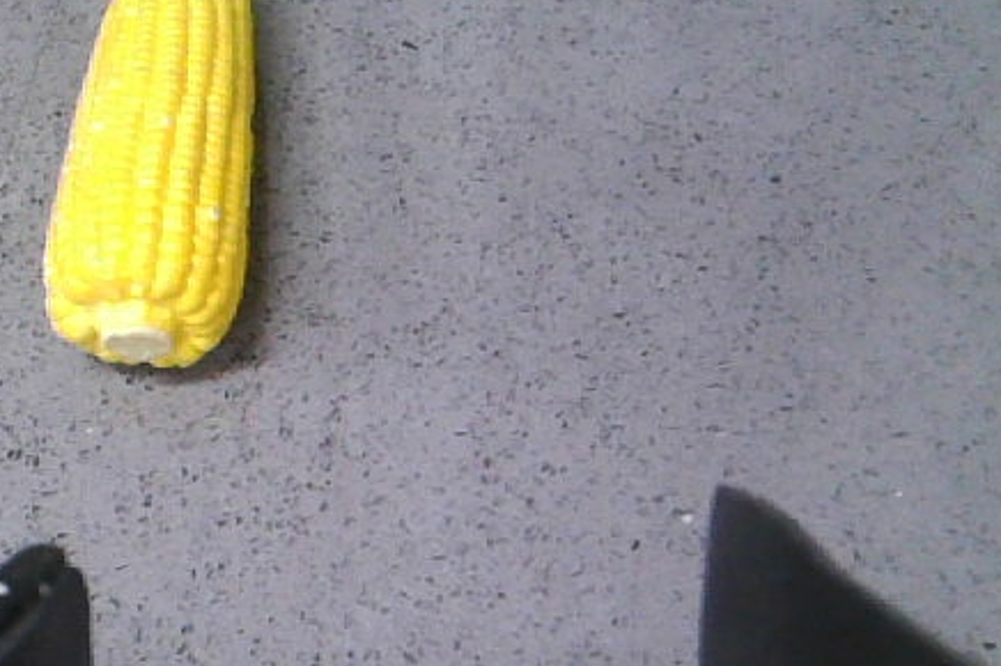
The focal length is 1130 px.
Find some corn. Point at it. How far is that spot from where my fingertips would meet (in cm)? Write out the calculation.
Where the fingertips would meet: pixel (409, 619), depth ~ 11.7 cm
Corn: pixel (150, 210), depth ~ 28.3 cm
Forward = object depth - fingertip depth = 28.3 - 11.7 = 16.6 cm
Right of the fingertips ~ -6.1 cm
Down from the fingertips ~ -5.7 cm
Distance = sqrt(forward**2 + right**2 + down**2) = sqrt(16.6**2 + (-6.1)**2 + (-5.7)**2) = 18.6 cm
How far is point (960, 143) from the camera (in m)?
0.35
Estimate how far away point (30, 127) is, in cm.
36.2
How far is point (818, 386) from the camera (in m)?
0.30
